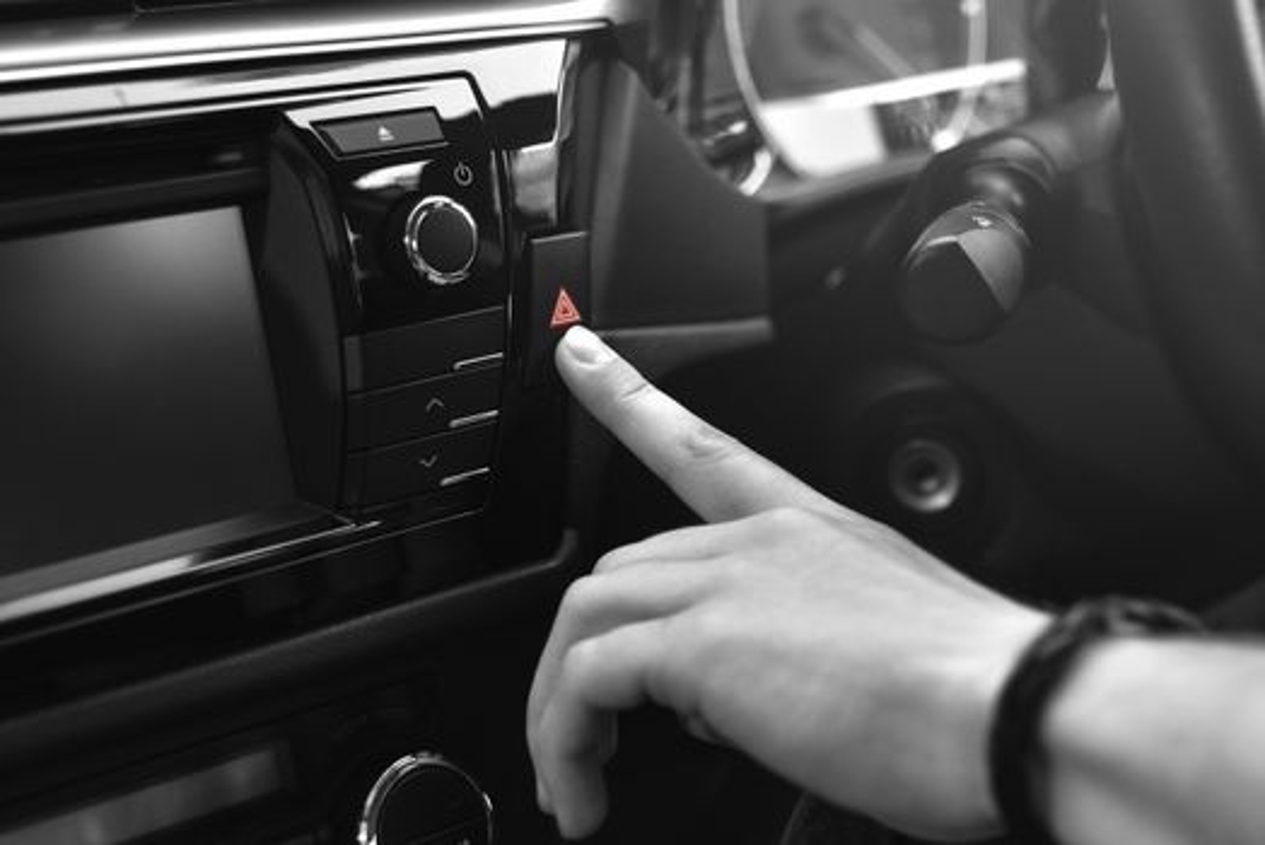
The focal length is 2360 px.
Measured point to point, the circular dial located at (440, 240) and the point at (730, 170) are 0.14 meters apart.
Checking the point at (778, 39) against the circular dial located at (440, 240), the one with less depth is the circular dial located at (440, 240).
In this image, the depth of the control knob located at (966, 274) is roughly 0.73 meters.
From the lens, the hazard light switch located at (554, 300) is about 0.69 meters away.
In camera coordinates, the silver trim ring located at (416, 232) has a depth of 0.65 meters.
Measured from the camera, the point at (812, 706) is 0.52 meters away.
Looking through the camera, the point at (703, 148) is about 0.75 meters away.
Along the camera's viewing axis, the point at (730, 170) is 0.76 meters out.
